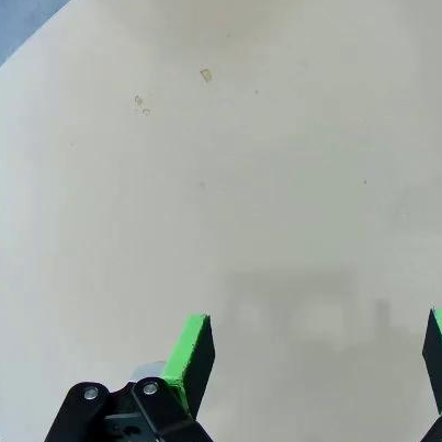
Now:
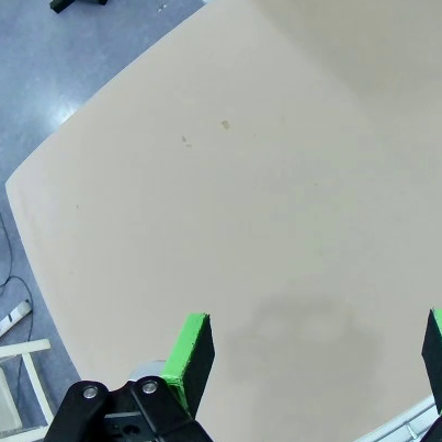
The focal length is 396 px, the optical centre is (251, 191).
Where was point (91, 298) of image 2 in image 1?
[5, 337]
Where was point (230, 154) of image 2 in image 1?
[213, 120]
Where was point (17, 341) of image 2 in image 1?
out of view
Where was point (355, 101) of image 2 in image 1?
[428, 41]
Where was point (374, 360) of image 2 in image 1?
out of view
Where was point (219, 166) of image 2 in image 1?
[193, 140]
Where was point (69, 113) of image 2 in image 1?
hidden
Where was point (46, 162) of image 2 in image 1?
out of view
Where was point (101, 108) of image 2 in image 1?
[33, 56]
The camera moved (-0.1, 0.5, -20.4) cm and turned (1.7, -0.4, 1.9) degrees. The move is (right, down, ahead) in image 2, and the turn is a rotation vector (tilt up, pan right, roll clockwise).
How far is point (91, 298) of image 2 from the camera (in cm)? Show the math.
Match in image 1: (5, 337)
Lens distortion: too large to triangulate
Depth ~ 50.4 cm
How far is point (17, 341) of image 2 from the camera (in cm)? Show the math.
Match in image 1: out of view, so can't triangulate
Depth ~ 155.0 cm
